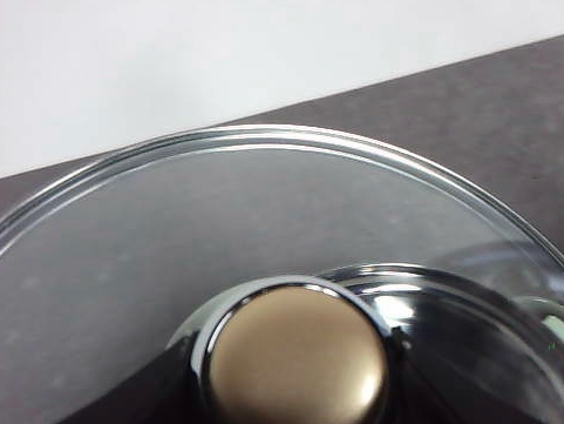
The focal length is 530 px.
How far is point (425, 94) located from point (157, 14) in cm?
40.4

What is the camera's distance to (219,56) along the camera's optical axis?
0.727m

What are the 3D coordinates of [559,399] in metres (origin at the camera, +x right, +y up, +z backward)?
(0.085, -0.058, -0.160)

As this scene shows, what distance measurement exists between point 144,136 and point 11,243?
0.593m

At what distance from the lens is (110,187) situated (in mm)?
186

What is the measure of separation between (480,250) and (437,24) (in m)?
0.739

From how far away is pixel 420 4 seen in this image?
80.2 cm

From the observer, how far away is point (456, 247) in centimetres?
18.5

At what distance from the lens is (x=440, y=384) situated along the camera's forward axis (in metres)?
0.097

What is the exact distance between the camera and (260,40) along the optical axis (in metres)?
0.736

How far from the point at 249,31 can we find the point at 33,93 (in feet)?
0.921

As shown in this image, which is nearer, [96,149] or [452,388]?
[452,388]

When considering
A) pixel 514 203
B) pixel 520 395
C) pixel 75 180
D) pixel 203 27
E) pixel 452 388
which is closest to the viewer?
pixel 452 388

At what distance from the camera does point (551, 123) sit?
741 millimetres

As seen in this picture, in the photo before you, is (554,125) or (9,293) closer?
(9,293)

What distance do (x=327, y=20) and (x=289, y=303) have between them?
71.2cm

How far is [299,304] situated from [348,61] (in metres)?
0.748

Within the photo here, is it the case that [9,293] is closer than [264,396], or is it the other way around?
[264,396]

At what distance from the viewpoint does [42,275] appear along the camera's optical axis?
0.188m

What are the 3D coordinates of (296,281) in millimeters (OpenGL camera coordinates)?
(3, -15, -114)

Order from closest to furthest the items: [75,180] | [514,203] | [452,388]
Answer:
[452,388] < [75,180] < [514,203]

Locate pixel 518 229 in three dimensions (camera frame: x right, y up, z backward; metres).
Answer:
(0.082, -0.006, -0.183)

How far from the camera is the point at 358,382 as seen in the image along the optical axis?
0.102 metres
